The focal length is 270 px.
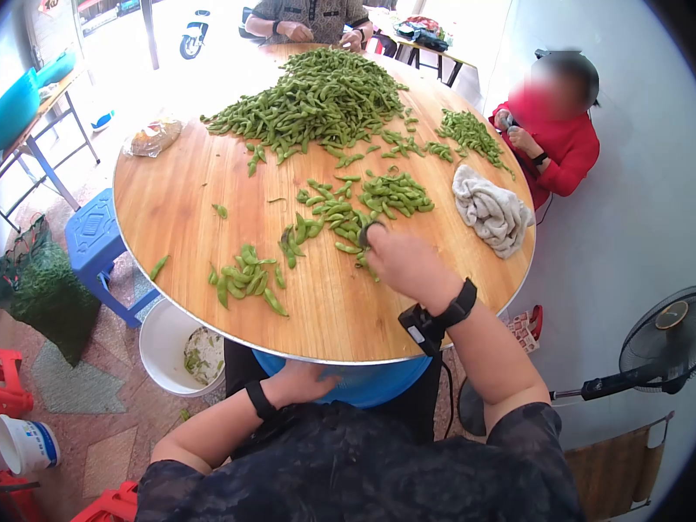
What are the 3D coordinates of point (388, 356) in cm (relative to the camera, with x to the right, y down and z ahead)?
(6.0, 13.8, 37.0)

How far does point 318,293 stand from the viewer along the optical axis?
388 millimetres

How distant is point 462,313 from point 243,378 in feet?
1.54

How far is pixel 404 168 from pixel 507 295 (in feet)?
1.13

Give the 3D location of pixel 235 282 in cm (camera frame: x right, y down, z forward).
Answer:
(-16.1, 3.0, 35.8)

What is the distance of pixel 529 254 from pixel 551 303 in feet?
2.95

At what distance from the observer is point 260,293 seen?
363mm

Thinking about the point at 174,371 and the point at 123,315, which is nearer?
the point at 174,371

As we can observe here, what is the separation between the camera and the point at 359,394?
1.401ft

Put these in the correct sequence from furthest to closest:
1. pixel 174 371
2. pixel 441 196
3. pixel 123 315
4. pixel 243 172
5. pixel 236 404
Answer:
pixel 123 315
pixel 174 371
pixel 441 196
pixel 243 172
pixel 236 404

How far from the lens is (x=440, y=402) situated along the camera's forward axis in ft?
3.49

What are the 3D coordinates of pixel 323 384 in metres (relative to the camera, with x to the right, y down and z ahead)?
(-0.037, 0.192, 0.382)

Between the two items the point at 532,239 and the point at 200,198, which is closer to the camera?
the point at 200,198

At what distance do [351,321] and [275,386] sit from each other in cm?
14.8

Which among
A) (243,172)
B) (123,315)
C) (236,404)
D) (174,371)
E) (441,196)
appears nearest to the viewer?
(236,404)

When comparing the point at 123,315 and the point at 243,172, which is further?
the point at 123,315

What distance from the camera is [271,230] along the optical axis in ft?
1.36

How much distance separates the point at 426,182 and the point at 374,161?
0.12m

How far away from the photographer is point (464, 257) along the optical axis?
1.576ft

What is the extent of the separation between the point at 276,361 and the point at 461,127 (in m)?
0.78

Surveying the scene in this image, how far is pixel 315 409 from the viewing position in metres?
0.38

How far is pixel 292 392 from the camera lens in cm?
34.4

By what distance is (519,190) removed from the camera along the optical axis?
2.100 ft
